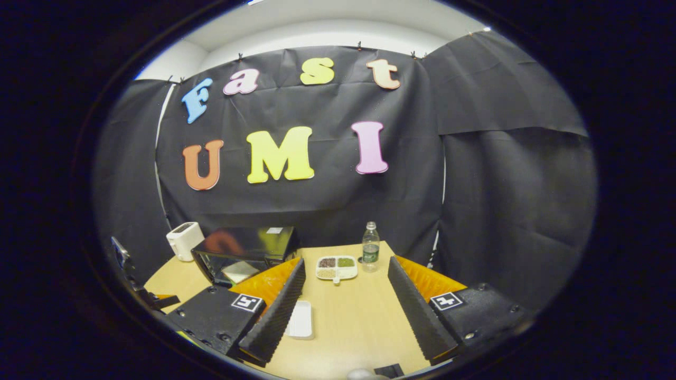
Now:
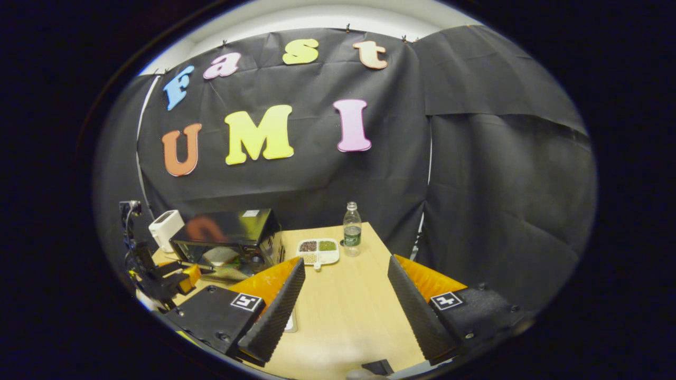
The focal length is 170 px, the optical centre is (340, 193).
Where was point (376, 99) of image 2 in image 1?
[391, 120]
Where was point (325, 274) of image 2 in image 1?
[343, 288]
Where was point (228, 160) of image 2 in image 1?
[250, 179]
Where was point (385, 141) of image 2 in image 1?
[401, 162]
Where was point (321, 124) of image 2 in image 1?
[341, 146]
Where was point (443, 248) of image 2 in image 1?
[457, 264]
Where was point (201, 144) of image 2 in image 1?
[223, 161]
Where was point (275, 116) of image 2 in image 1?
[296, 138]
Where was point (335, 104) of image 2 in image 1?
[353, 127]
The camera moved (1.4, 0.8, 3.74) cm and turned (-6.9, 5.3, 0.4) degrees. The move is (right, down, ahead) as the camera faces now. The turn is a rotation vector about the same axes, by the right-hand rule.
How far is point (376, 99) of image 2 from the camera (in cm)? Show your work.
In image 1: (391, 120)
Lens distortion: too large to triangulate
Depth by eye ≈ 69.4 cm
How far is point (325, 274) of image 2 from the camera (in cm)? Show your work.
In image 1: (343, 288)
Lens distortion: too large to triangulate
Depth by eye ≈ 49.0 cm
